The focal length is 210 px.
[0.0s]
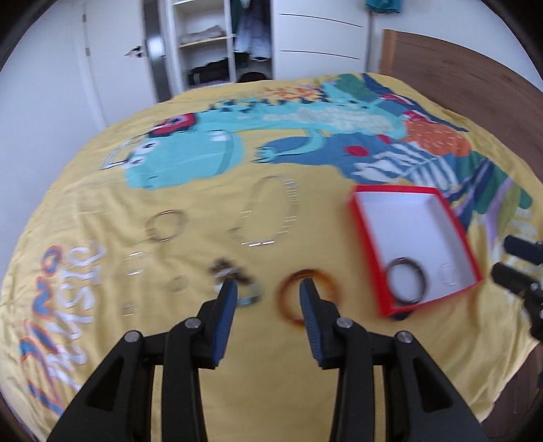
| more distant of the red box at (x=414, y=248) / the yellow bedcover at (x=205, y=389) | The red box. |
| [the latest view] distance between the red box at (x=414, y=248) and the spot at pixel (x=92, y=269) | 54.7 cm. |
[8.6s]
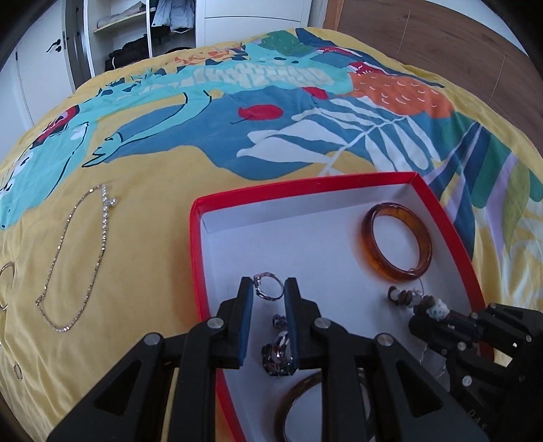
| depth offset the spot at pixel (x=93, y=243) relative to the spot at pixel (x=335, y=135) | -9.0 cm. |
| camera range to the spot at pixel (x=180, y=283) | 12.8 cm. |
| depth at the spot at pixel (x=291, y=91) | 30.3 cm. |
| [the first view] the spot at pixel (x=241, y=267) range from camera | 27.3 cm. |
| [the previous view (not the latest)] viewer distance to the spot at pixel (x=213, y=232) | 31.3 cm. |
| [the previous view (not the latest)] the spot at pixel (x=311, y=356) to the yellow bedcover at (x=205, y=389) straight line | 12.4 cm. |
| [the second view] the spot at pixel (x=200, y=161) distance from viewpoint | 18.5 cm. |
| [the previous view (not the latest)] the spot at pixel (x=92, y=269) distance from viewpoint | 26.1 cm. |
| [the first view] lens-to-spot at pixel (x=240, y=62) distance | 113.8 cm. |
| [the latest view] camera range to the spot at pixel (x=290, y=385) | 10.0 cm. |
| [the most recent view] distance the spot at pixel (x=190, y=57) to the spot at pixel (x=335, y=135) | 69.0 cm. |
